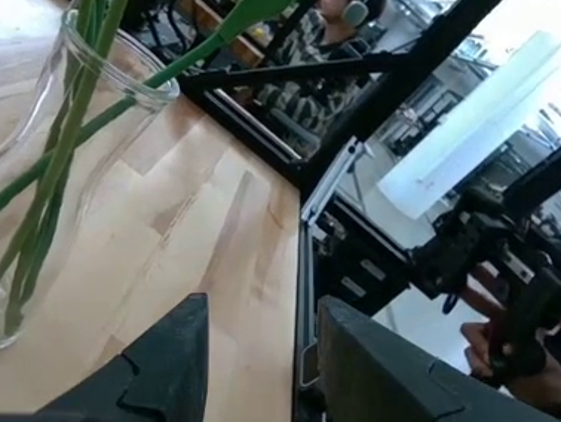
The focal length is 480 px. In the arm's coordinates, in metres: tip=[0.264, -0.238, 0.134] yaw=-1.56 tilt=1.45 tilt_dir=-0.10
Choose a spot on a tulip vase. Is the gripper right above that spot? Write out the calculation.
Tulip vase: pixel (31, 189)
Spot straight below the gripper: below the picture
Offset right in the picture ≈ -0.061 m
Offset up in the picture ≈ 0.082 m
Picture right, in the arm's axes = (cos(yaw), sin(yaw)) = (cos(-1.56), sin(-1.56)) = (0.011, -1.000)
Picture up, in the arm's axes = (-sin(yaw), cos(yaw)) = (1.000, 0.011)
Move = offset right × picture right + offset up × picture up = -0.061 × (0.011, -1.000) + 0.082 × (1.000, 0.011) = (0.081, 0.062) m
New position = tip + move = (0.264, -0.238) + (0.081, 0.062) = (0.345, -0.176) m
Distance to move = √(0.081² + 0.062²) = 0.102 m
Lined up (within 0.02 m)? 0.102 ≥ 0.02, so no
